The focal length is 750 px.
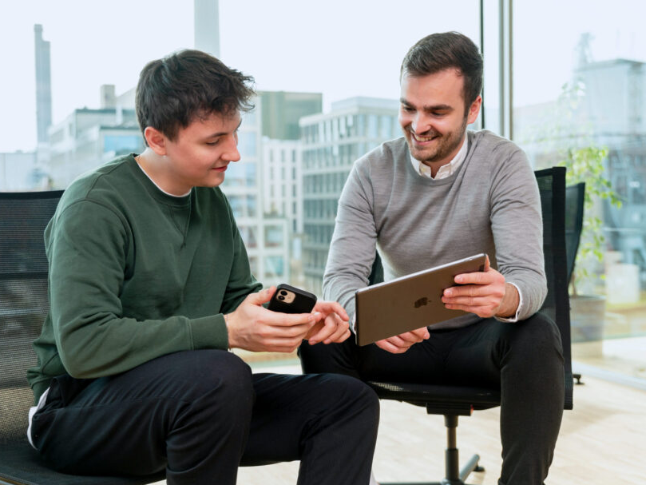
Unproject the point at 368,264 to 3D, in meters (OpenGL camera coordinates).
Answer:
(0.11, -0.05, -1.86)

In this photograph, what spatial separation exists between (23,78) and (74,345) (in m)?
2.63

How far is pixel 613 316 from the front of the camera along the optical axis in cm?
357

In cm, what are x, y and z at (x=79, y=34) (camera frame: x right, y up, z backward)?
(-112, 96, -345)

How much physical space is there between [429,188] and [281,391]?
727 mm

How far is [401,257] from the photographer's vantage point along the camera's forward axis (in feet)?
6.12

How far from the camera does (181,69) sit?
52.2 inches

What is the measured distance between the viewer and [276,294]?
4.21 ft

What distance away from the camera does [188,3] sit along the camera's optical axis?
3.58 metres

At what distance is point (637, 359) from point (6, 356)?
9.50 feet

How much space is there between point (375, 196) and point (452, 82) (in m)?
0.34

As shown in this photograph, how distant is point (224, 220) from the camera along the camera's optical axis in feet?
4.92

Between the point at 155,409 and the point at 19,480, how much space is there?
0.71 ft

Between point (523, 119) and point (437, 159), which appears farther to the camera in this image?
point (523, 119)

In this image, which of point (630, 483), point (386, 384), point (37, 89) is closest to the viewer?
point (386, 384)

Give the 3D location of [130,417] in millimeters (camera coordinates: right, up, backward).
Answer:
(-289, -263, -1126)

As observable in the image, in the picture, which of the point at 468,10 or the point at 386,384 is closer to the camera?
the point at 386,384

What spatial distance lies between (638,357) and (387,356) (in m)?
2.18

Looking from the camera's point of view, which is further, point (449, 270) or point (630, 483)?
point (630, 483)

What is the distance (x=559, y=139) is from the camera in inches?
149

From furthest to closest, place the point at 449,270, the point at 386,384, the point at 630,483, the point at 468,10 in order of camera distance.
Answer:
the point at 468,10, the point at 630,483, the point at 386,384, the point at 449,270

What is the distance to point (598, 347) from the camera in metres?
3.65

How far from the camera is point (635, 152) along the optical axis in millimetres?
3362
